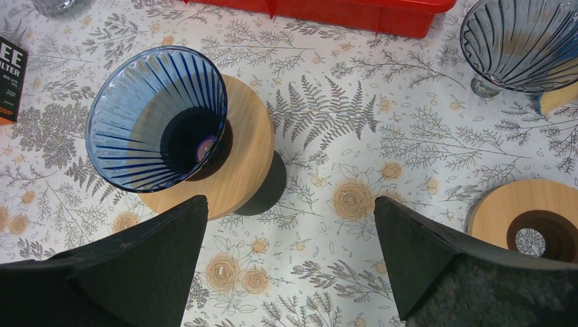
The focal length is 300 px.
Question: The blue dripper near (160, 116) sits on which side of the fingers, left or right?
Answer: Left for the blue dripper near (160, 116).

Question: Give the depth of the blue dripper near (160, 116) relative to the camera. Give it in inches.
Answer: About 8.8 inches from the camera.

